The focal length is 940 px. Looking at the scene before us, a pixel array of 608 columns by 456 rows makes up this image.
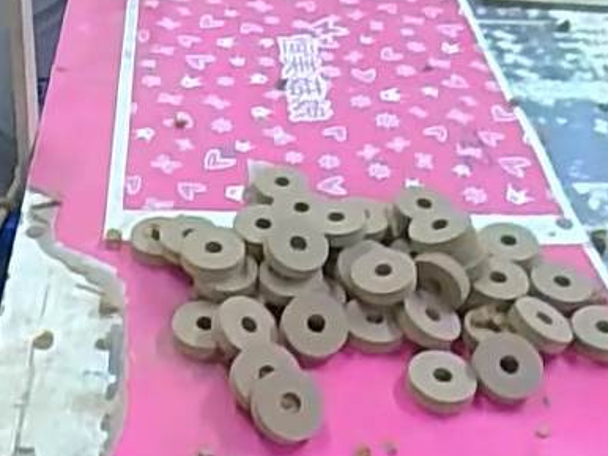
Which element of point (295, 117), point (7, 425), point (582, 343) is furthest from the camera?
point (295, 117)

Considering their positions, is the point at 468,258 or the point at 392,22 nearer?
the point at 468,258

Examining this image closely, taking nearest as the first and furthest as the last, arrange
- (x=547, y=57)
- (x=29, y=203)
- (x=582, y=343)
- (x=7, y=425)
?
(x=7, y=425) < (x=582, y=343) < (x=29, y=203) < (x=547, y=57)

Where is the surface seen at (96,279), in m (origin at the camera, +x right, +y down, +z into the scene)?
(-0.117, 0.029, 0.525)

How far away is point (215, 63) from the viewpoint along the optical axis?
71.7cm

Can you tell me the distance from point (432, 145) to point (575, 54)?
191 millimetres

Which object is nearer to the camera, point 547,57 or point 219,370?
point 219,370

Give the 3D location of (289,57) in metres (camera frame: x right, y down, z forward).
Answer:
(-0.012, -0.133, 0.726)

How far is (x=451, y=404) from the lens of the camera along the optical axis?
47.7cm

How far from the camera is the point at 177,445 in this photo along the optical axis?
444mm

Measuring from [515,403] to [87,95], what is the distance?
37.5 cm

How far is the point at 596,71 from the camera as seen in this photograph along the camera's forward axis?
750mm

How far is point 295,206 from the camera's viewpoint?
55.7cm

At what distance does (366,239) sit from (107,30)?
0.33 meters

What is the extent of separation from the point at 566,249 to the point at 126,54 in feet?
1.16

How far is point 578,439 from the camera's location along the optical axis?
1.554 ft

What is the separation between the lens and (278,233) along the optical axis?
0.53m

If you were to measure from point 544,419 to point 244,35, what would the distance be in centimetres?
41.0

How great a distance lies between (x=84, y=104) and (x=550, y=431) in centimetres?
38.7

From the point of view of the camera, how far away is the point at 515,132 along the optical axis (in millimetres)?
674

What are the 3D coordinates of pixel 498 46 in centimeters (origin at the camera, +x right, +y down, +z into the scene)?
(15.9, -14.9, 76.9)

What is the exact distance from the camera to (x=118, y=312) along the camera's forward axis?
507mm

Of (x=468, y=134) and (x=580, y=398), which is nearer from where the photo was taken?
(x=580, y=398)
